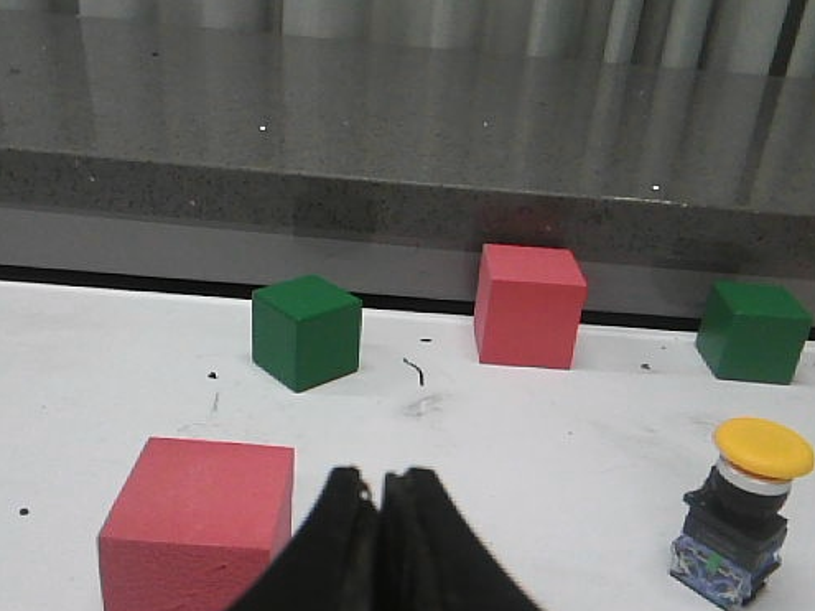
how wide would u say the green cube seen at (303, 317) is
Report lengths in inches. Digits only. 2.5
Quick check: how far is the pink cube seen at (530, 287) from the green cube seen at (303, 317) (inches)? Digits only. 5.6
